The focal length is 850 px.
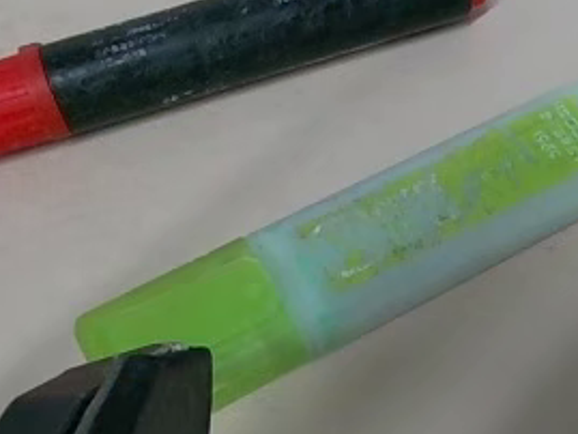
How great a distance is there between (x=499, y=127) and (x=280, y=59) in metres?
0.045

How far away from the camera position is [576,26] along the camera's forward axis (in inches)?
6.85

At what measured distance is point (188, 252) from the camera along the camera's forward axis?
15.3 centimetres

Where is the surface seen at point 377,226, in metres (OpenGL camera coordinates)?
(0.015, -0.002, -0.144)

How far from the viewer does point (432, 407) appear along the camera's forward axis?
13.6 centimetres

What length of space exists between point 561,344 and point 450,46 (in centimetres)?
6.7

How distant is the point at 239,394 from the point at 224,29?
70 millimetres

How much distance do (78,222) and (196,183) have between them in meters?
0.022

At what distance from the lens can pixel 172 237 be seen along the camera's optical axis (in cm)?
15.5

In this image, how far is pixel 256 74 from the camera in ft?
0.555

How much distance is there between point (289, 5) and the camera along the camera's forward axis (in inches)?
6.60

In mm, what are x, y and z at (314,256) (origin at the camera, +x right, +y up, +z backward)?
(4, -7, -141)

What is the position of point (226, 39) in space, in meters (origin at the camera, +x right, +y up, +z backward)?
(-0.011, 0.033, -0.166)

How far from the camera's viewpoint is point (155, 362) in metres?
0.081

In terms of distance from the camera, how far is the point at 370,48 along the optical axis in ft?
0.571

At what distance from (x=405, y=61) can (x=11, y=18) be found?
79mm

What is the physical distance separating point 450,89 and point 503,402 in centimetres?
6.5

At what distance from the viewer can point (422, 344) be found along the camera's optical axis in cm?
14.2
